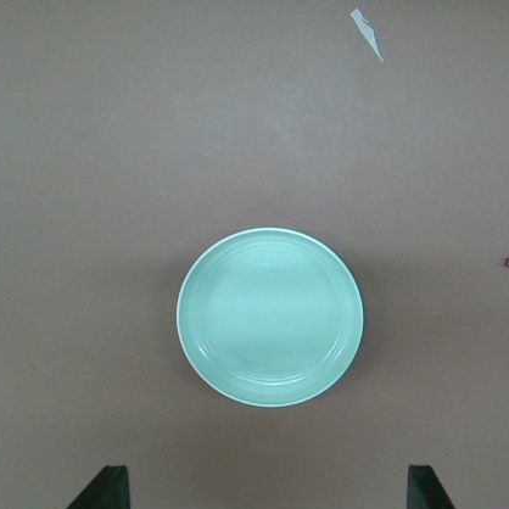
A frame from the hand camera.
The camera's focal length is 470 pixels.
| up-down alignment to the green plate at 270,317, tool frame (centimeters; use signs: + is up) | 1.0 |
| the green plate at 270,317 depth along approach from the jaw tips (centimeters) | 35.4 |
